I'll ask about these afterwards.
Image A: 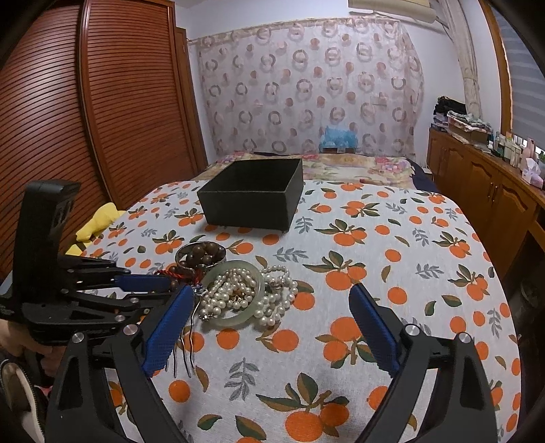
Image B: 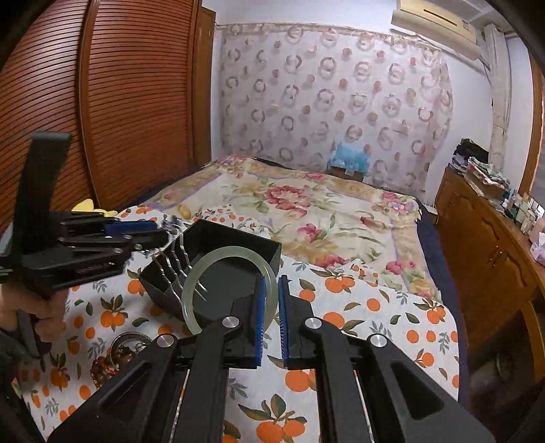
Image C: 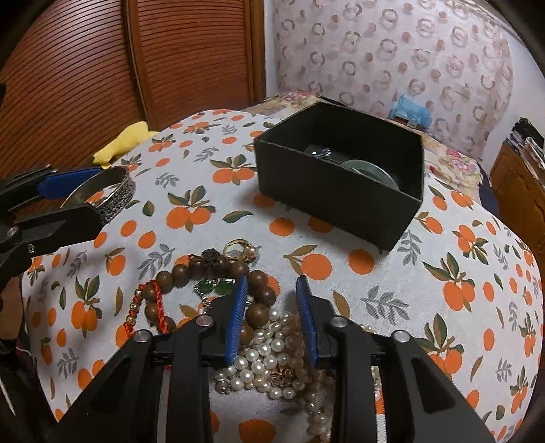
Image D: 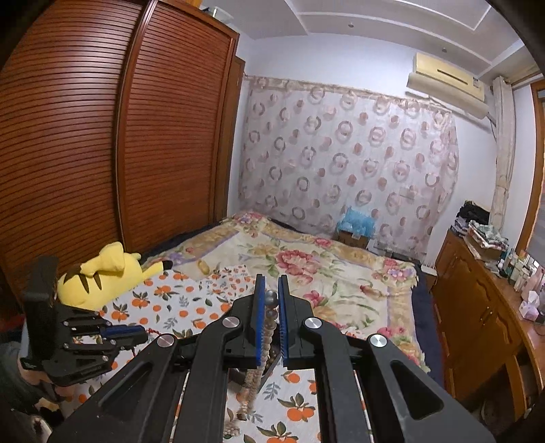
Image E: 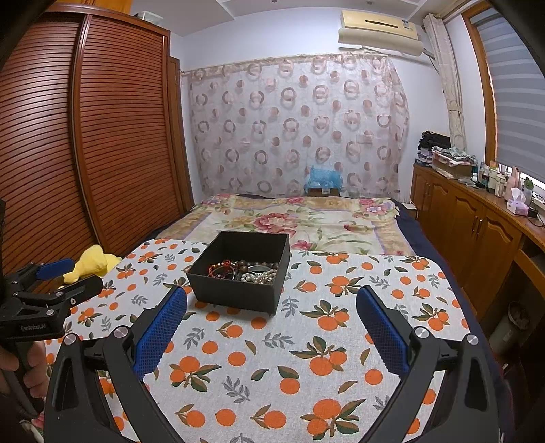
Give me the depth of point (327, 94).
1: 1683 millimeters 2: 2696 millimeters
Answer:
1: 1683 millimeters
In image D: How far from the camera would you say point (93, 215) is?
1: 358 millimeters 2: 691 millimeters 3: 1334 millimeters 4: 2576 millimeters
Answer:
2: 691 millimeters
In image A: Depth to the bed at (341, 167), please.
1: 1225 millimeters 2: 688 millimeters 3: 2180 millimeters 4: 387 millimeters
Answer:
1: 1225 millimeters
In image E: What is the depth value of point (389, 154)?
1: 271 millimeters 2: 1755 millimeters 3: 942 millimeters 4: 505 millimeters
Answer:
2: 1755 millimeters
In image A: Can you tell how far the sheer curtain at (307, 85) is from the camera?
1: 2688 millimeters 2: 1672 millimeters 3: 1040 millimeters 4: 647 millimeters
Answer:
2: 1672 millimeters
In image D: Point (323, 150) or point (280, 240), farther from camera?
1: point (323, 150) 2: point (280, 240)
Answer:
1: point (323, 150)
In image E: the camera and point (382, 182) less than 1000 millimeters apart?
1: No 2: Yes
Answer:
1: No
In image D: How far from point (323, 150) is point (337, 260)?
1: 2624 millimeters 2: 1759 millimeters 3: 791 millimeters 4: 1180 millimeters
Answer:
4: 1180 millimeters
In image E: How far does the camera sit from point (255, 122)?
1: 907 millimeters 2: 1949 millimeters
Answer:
2: 1949 millimeters
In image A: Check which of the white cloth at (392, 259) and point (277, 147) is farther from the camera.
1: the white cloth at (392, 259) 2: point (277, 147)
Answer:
2: point (277, 147)
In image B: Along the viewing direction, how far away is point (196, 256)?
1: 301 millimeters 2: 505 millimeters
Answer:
1: 301 millimeters
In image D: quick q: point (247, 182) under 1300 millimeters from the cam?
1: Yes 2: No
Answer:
2: No
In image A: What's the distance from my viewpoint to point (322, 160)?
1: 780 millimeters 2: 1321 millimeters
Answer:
2: 1321 millimeters
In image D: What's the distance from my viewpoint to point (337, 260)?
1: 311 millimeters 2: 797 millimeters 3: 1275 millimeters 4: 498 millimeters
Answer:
3: 1275 millimeters
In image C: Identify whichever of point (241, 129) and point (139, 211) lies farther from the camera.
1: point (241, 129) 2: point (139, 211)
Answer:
1: point (241, 129)
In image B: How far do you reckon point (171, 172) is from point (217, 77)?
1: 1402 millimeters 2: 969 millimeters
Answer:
1: 1402 millimeters
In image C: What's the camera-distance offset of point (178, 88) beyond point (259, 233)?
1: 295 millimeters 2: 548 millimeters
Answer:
2: 548 millimeters
